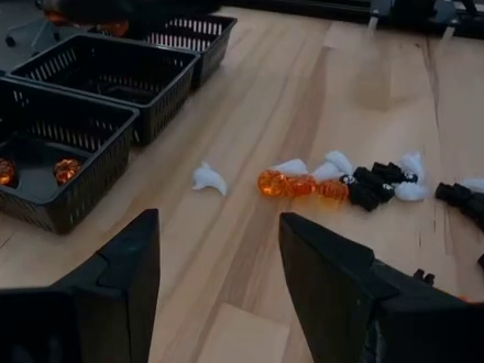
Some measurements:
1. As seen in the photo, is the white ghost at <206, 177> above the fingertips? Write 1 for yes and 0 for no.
1
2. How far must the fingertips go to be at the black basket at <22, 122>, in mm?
~299 millimeters
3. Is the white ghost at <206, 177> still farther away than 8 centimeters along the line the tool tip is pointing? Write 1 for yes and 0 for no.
1
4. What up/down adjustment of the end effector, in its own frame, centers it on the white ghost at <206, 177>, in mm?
down 49 millimeters
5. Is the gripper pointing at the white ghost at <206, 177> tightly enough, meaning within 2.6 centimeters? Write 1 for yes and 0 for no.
0
